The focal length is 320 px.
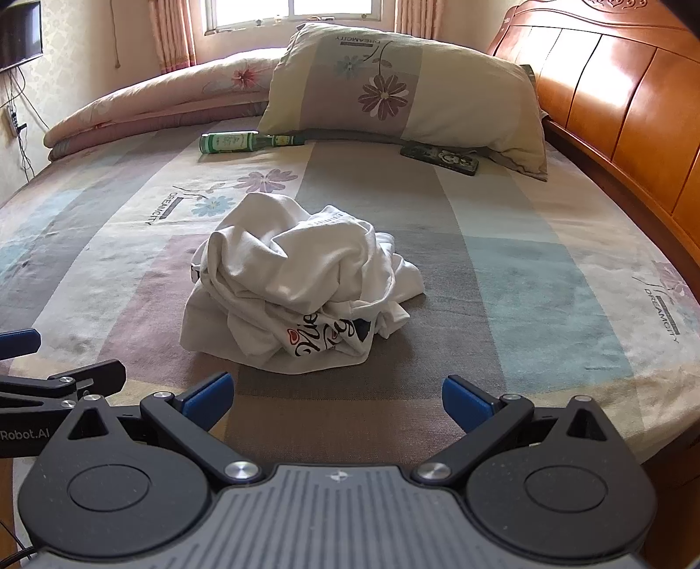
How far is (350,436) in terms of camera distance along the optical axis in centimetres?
23.2

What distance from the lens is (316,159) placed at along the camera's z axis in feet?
1.93

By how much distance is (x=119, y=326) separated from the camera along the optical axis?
303mm

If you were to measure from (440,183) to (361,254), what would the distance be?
0.34 m

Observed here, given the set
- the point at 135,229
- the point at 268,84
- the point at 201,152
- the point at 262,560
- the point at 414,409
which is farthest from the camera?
the point at 268,84

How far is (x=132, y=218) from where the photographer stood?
1.511 ft

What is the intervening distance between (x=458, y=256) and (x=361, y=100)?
435mm

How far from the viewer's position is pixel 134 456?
0.172ft

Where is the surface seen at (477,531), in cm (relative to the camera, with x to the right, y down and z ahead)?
(2.2, 3.7, 3.9)

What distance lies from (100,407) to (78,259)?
47.7 centimetres

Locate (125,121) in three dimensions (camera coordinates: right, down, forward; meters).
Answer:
(-0.756, -0.633, 0.836)

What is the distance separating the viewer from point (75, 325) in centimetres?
30.1

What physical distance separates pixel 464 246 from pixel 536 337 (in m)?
0.15

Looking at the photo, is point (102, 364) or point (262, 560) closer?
point (262, 560)

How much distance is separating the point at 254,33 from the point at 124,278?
8.096ft

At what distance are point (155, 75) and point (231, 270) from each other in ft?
9.41

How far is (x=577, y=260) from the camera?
370mm

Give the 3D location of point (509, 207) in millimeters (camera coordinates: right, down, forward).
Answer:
(283, -154, 474)

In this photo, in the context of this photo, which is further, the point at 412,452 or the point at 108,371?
the point at 412,452

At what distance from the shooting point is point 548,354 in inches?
10.71

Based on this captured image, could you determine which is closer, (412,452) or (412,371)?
(412,452)

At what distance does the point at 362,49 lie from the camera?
564 millimetres

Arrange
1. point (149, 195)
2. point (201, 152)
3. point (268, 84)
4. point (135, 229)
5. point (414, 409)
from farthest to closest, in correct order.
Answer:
point (268, 84), point (201, 152), point (149, 195), point (135, 229), point (414, 409)
